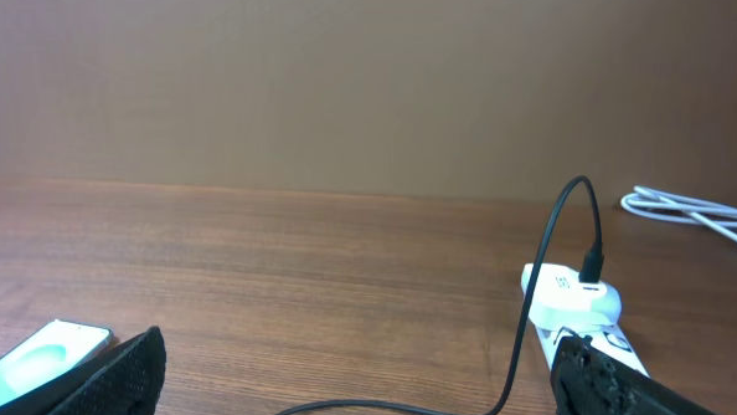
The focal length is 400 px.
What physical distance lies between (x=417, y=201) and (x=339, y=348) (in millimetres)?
322

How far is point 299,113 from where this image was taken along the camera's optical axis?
604 millimetres

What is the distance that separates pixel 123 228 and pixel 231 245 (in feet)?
0.543

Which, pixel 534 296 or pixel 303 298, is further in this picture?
pixel 303 298

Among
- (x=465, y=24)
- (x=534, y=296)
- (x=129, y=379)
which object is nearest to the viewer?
(x=129, y=379)

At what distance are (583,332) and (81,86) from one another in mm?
748

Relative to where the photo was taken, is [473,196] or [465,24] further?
[473,196]

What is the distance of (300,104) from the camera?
598mm

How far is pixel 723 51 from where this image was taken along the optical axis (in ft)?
1.708

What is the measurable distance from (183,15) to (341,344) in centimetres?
50.3

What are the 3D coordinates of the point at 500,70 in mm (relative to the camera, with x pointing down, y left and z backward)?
(-188, -181, -554)

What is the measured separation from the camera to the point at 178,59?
0.586 meters

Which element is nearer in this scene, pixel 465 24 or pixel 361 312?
pixel 361 312

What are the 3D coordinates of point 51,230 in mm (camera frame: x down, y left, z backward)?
(31, 427, -527)

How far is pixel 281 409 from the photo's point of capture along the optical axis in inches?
11.45

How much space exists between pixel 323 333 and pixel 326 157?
0.330 metres

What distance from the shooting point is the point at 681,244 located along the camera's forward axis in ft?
1.698

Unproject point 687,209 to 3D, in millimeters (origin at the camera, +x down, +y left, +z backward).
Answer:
(3, -450, -572)

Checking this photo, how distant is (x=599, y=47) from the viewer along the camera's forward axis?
531mm

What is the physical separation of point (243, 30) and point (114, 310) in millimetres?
397

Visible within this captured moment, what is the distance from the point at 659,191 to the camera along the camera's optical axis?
605 mm

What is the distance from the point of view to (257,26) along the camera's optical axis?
556 mm

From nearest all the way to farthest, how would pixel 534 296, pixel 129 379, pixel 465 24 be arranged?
pixel 129 379 < pixel 534 296 < pixel 465 24
